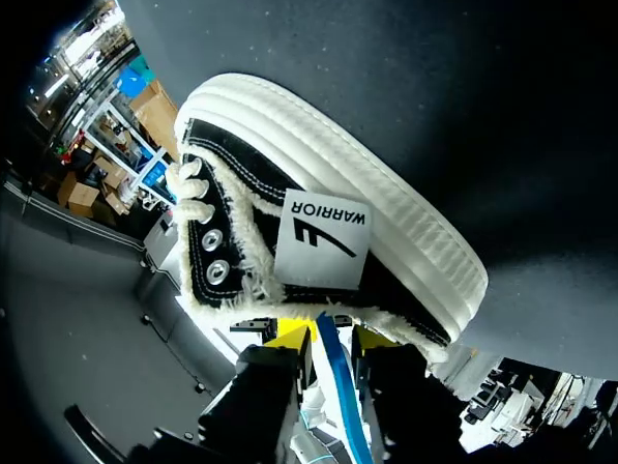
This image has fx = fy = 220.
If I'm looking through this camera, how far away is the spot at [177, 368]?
Somewhere near 220.1 cm.
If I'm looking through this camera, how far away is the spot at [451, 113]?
Somewhere near 4.7 cm.
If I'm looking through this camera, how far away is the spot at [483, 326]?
Somewhere near 12.6 cm.
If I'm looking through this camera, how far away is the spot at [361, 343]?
Somewhere near 8.1 cm.
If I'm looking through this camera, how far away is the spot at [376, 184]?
Somewhere near 8.7 cm.
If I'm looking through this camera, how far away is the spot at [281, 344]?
Somewhere near 8.3 cm.
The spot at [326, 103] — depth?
8.5 cm from the camera.
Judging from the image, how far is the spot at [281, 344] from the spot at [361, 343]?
Roughly 3.4 cm in a straight line.
